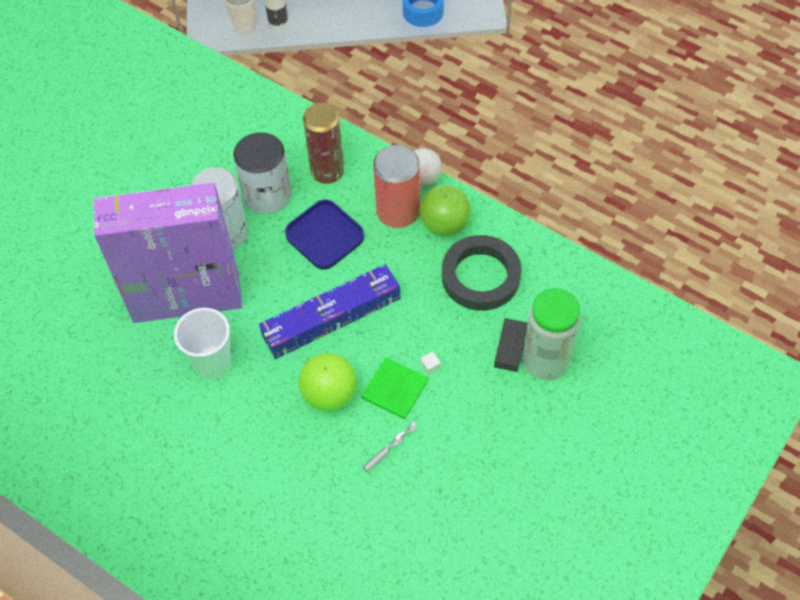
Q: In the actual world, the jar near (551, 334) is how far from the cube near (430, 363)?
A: 0.19 m
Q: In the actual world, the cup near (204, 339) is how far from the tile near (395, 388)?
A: 0.27 m
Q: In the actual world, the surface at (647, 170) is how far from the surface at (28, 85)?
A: 1.42 m
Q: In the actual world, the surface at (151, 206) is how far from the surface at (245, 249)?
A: 0.25 m
